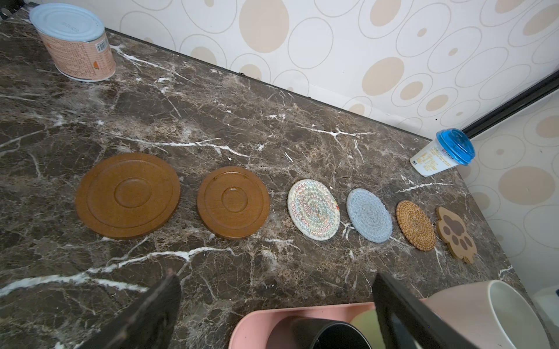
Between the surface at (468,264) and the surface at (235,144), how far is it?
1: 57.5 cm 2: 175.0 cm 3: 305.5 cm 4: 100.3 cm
1

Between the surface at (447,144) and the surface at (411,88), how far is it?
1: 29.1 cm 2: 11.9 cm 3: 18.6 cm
3

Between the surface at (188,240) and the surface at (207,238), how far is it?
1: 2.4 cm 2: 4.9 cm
1

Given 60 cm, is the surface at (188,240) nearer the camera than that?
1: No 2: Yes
2

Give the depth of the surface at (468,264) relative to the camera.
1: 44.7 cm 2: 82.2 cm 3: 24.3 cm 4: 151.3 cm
1

